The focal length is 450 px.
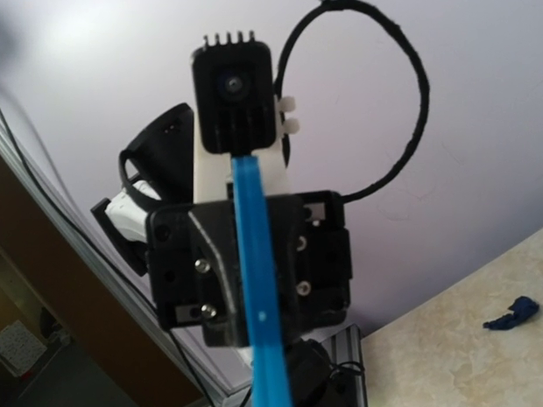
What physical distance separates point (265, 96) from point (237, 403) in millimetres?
697

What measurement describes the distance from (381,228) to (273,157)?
0.513 meters

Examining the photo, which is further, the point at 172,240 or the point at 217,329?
the point at 172,240

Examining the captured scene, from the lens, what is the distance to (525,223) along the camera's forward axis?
670 millimetres

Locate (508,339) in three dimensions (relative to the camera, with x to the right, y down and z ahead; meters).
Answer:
(0.284, 0.162, 0.486)

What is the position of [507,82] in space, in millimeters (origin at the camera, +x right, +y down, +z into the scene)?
(353, -181, 610)

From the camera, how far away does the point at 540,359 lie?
16.82 inches

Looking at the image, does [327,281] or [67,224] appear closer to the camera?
[327,281]

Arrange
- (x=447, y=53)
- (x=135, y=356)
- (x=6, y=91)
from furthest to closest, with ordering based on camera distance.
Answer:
(x=135, y=356)
(x=6, y=91)
(x=447, y=53)

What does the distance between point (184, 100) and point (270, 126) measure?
49.0 cm

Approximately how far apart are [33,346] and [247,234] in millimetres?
4401

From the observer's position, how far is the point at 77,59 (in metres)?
0.655

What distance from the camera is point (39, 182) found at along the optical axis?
0.716 metres

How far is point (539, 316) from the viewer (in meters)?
0.481

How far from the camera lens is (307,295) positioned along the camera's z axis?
21.4cm

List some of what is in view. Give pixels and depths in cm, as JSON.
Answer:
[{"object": "blue handle", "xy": [257, 283], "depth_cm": 11.1}, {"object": "blue scrap", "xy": [515, 314], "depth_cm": 49.7}]

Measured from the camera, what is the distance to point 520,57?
1.960 ft

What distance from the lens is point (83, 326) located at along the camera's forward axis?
4.758 ft
